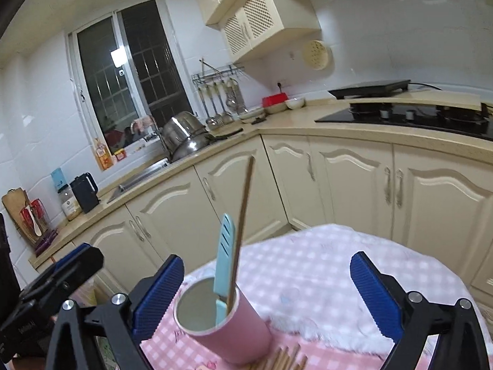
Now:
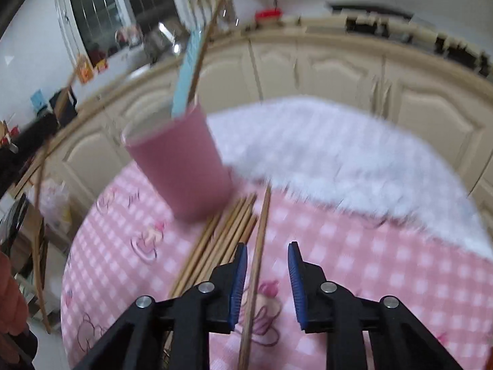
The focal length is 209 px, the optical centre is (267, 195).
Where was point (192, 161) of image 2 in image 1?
[242, 337]
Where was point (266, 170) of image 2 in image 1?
[299, 323]
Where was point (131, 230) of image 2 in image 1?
[184, 364]
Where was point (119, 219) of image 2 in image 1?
[168, 351]
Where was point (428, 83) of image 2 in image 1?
[437, 166]
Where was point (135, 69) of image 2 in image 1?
[153, 161]
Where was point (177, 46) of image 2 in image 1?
[192, 143]
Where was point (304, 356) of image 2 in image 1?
out of view
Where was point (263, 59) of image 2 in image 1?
[277, 151]
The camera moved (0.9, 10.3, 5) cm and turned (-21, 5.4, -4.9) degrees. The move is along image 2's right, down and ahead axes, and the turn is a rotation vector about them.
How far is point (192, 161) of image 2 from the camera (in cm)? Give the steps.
Same point in image 1: (242, 337)
Lens distortion: too large to triangulate
Depth by eye ≈ 17.0 cm
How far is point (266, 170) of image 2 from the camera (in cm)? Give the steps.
Same point in image 1: (299, 323)
Lens distortion: too large to triangulate
Depth by eye ≈ 23.9 cm
